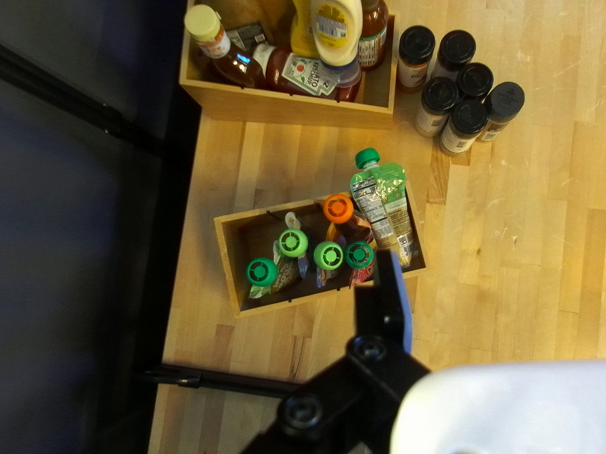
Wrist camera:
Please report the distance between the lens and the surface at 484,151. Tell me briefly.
24.8 inches.
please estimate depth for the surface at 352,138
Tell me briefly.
25.9 inches.
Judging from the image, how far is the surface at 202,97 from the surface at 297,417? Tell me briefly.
Just about 22.5 inches.
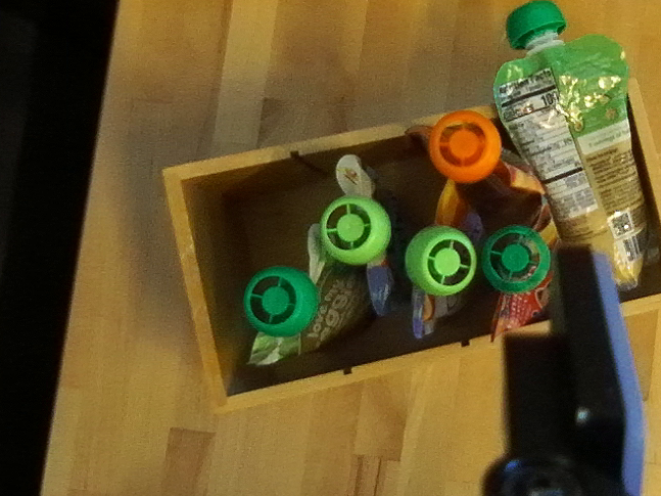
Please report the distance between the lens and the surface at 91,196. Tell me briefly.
27.2 inches.
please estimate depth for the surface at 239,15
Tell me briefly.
26.6 inches.
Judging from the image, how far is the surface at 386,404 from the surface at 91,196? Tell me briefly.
Just about 8.9 inches.
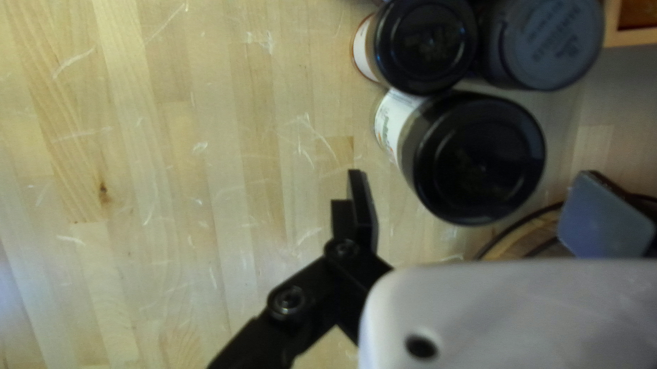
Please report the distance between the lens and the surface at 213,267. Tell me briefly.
11.8 inches.
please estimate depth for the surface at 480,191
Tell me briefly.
5.9 inches.
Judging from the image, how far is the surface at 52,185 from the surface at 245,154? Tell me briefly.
Just about 5.9 inches.
